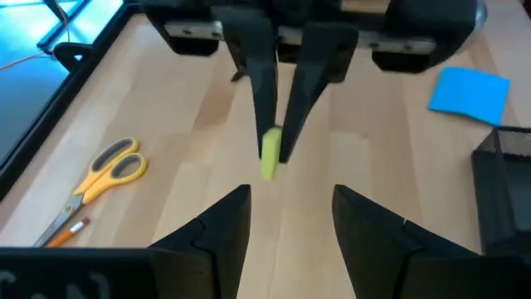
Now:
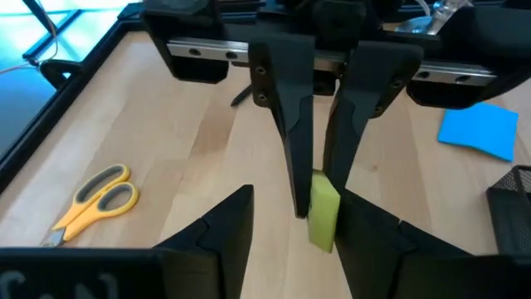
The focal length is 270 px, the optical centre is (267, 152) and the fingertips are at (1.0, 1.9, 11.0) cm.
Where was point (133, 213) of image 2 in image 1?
[143, 180]
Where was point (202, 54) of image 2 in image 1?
[192, 33]
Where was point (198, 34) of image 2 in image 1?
[190, 15]
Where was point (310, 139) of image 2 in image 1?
[274, 101]
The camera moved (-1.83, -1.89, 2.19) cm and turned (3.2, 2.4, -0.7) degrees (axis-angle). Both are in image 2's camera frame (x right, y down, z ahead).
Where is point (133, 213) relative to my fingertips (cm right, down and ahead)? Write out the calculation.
In image 1: (143, 180)
Lens distortion: small
Corrected for the turn = (143, 180) rotated by (-3.2, -2.4, 0.7) degrees = (128, 194)
Shift in y = 194 - 213 = -19 px
Pixels from centre = 194 - 152 = 42 px
Depth = (focal length * move down - pixels from centre * move ahead) / shift = (270 * (-1.89) - 42 * 2.19) / (-19) = (-510.3 - 91.98) / (-19) = -602.28 / (-19) = 31.7 cm
Right of the camera ≈ -16.0 cm
Down from the camera ≈ 7.3 cm
Offset = (right, down, depth) - fingertips = (-16.0, 7.3, 31.7) - (1.0, 1.9, 11.0) = (-17.0, 5.4, 20.7) cm
Between the fingers? no
